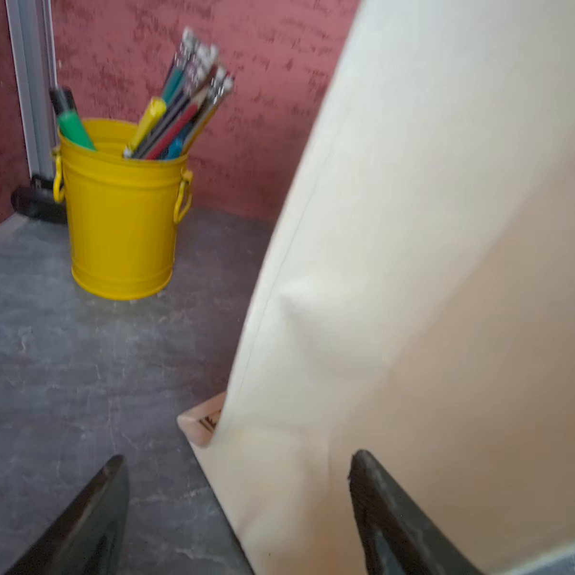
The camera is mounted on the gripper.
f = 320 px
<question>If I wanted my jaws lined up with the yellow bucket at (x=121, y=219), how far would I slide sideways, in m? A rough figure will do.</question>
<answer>0.09 metres to the left</answer>
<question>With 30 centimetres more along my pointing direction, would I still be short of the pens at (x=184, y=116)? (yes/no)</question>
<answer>No</answer>
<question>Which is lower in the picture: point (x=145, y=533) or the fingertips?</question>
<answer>Point (x=145, y=533)</answer>
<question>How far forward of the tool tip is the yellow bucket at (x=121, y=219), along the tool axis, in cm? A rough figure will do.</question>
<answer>18 centimetres</answer>
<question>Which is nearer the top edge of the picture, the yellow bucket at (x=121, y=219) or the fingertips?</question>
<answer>The yellow bucket at (x=121, y=219)</answer>
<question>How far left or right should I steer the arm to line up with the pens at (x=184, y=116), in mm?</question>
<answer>38 millimetres to the left</answer>
